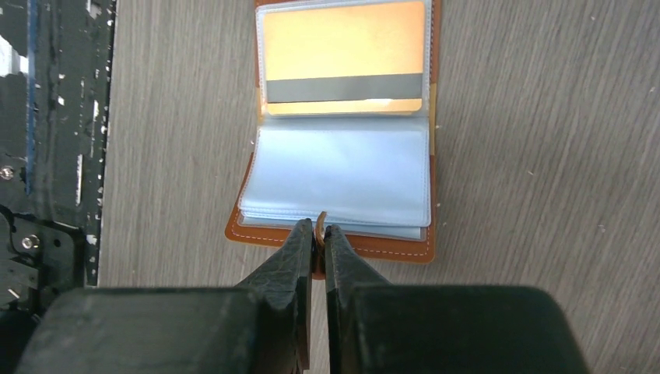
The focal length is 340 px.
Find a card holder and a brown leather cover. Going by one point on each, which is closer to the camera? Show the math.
Card holder: pixel (342, 163), depth ≈ 17.6 cm
Brown leather cover: pixel (392, 249), depth ≈ 15.0 cm
Comparison: 15.0 < 17.6
Closer to the camera: brown leather cover
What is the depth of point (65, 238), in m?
0.245
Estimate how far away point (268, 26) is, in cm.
18.4
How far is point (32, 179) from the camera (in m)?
0.250
